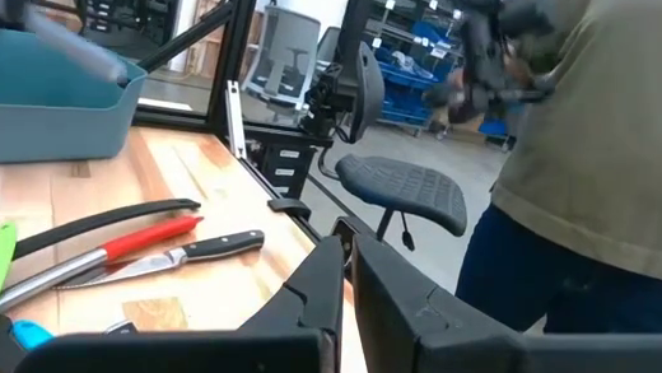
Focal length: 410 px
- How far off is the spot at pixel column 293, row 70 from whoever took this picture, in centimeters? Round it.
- 315 centimeters
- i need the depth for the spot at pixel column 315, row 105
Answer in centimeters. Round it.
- 90 centimeters
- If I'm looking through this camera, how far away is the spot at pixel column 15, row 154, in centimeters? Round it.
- 44 centimeters
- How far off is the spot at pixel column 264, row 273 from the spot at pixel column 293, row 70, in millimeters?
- 2915 millimeters
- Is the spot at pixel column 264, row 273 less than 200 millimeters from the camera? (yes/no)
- no
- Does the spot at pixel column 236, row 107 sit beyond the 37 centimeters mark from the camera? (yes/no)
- yes
